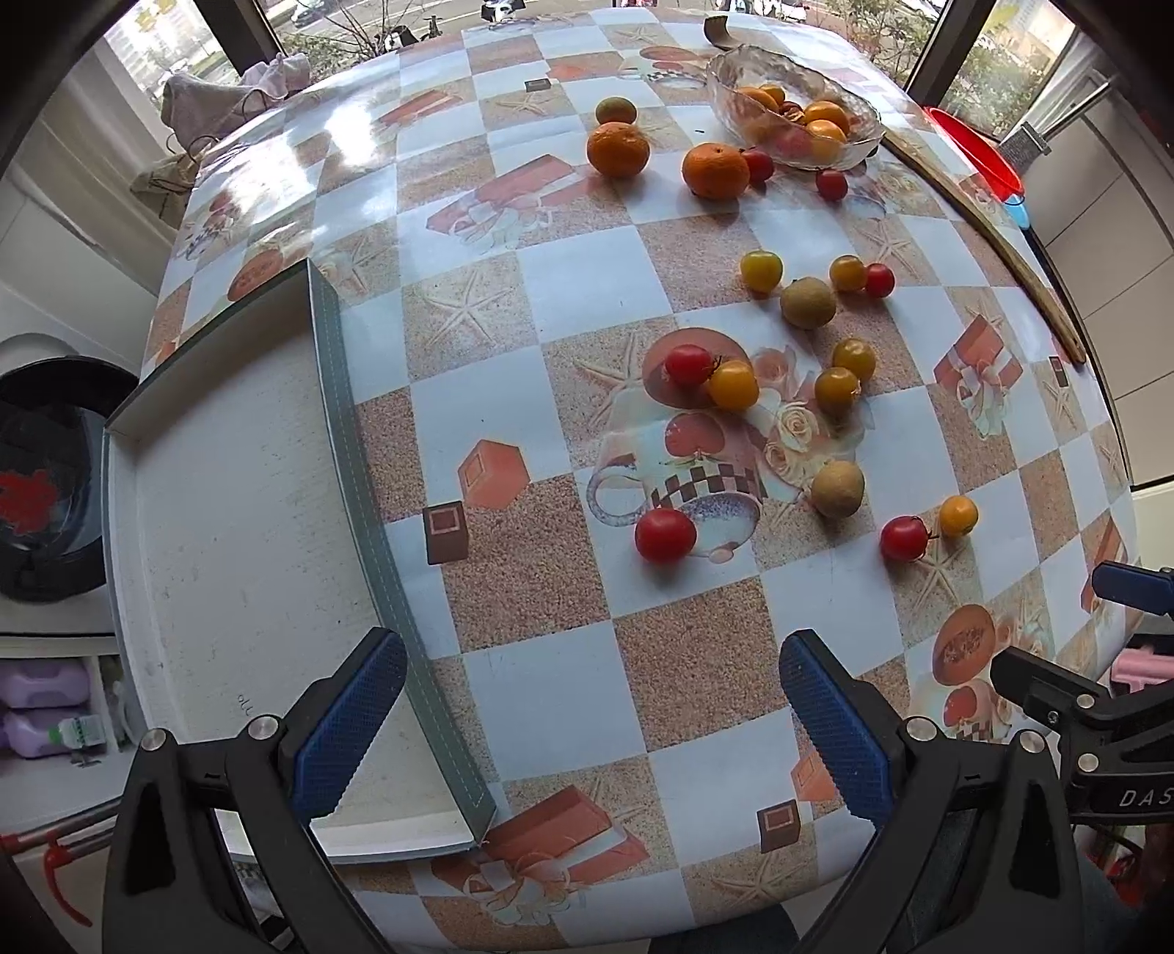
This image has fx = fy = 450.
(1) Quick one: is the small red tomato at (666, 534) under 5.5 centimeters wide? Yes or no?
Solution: yes
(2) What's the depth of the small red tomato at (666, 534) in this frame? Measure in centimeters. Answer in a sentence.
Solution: The camera is 17.1 centimeters from the small red tomato at (666, 534).
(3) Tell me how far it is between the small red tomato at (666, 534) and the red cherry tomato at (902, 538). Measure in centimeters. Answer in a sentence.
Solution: My estimate is 11.0 centimeters.
